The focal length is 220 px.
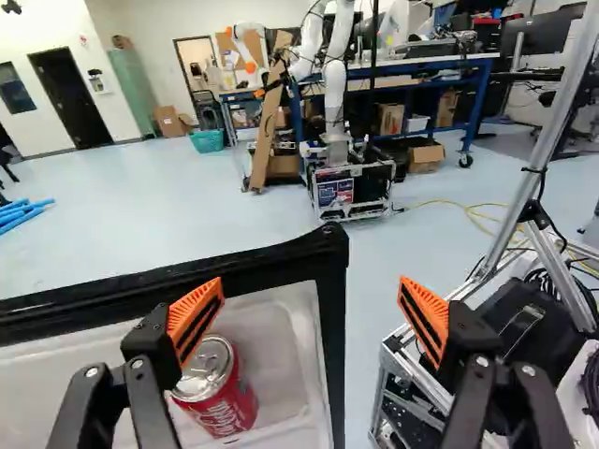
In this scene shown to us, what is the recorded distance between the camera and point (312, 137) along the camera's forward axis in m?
2.153

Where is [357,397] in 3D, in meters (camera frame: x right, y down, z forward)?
(0.171, 0.575, 0.780)

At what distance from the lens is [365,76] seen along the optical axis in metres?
1.800

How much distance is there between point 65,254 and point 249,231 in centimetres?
140.6

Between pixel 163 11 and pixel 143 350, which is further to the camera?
pixel 163 11

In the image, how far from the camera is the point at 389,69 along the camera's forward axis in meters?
1.869

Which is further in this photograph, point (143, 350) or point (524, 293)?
point (524, 293)

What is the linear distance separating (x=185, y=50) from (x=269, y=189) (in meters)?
5.222

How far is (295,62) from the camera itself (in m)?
1.268

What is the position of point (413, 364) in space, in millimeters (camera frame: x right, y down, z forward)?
(161, 201, 341)

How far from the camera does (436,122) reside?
2.211m

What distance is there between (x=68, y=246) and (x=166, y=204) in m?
0.809

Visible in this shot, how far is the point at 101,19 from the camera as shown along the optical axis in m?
4.206

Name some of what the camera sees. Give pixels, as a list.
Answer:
- red can [223,398]
- fridge door [332,313]

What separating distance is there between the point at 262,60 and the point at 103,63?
342.1cm

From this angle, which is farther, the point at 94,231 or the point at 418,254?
the point at 94,231

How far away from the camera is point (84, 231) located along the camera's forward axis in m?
1.940

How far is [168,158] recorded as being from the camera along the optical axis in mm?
3809
